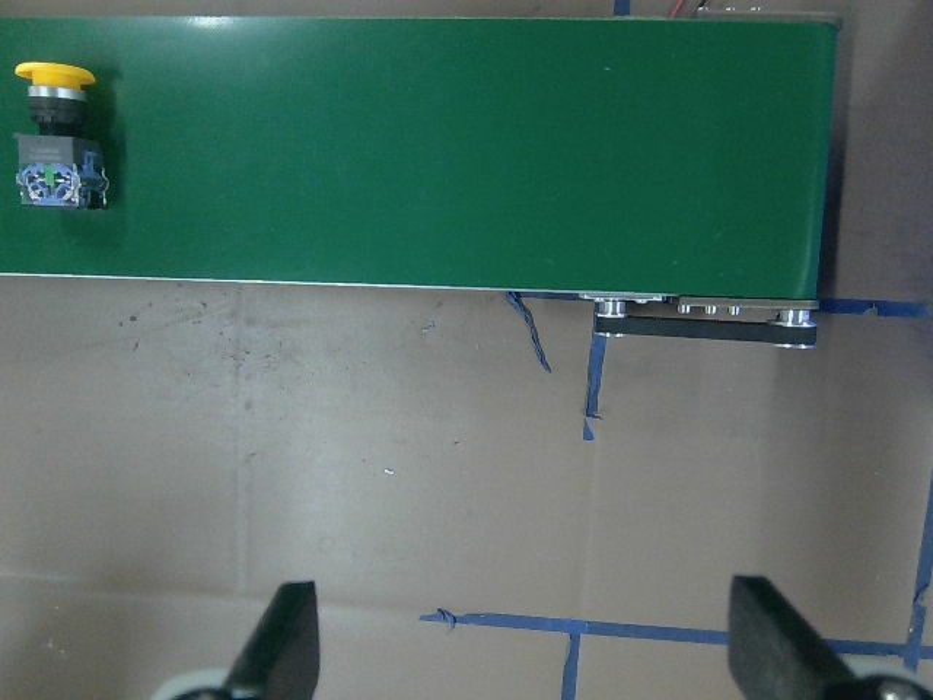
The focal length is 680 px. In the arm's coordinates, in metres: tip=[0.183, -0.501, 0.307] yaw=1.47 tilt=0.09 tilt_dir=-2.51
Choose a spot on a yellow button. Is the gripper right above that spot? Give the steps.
Yellow button: pixel (44, 73)
Going straight down, the gripper lands at: (515, 412)
Gap right in the picture ≈ -0.262 m
Gap up in the picture ≈ 0.209 m
Picture right, in the arm's axes = (cos(yaw), sin(yaw)) = (cos(1.47), sin(1.47)) = (0.101, 0.995)
Picture up, in the arm's axes = (-sin(yaw), cos(yaw)) = (-0.995, 0.101)
Move = gap right × picture right + gap up × picture up = -0.262 × (0.101, 0.995) + 0.209 × (-0.995, 0.101) = (-0.234, -0.240) m
Goal = tip + move = (0.183, -0.501) + (-0.234, -0.240) = (-0.051, -0.741) m
Length of the move = √((-0.234)² + (-0.240)²) = 0.335 m
Lined up (within 0.02 m)? 0.335 ≥ 0.02, so no
